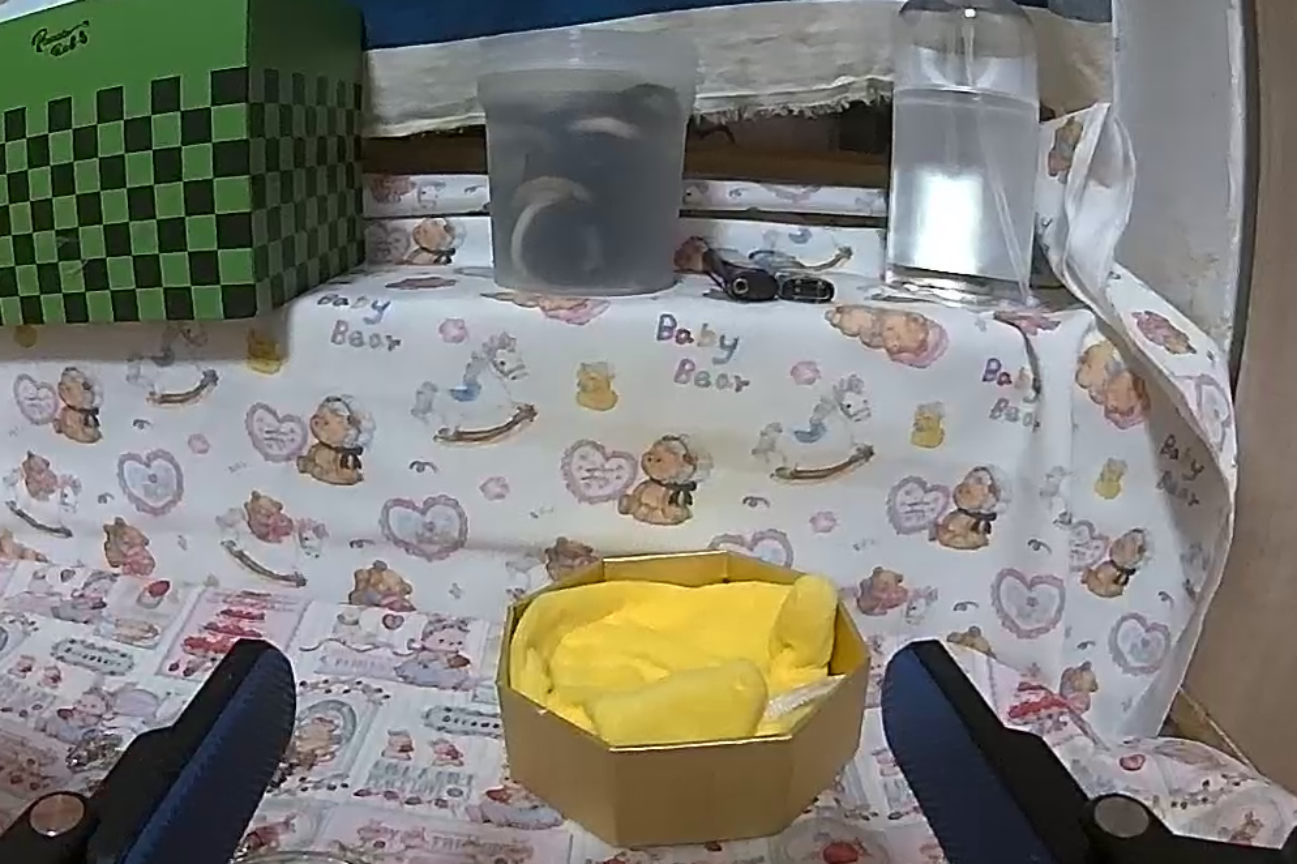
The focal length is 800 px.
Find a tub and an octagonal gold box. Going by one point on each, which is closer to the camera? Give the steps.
Tub: at (583, 158), depth: about 29.5 cm
Octagonal gold box: at (677, 726), depth: about 21.2 cm
Depths: 21.2 < 29.5
Closer to the camera: octagonal gold box
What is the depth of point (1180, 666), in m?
0.287
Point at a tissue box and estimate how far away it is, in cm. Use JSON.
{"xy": [148, 158], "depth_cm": 25.2}
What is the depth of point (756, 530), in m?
0.315
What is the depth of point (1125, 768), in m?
0.229
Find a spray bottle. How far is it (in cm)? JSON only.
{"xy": [959, 120], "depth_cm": 31.0}
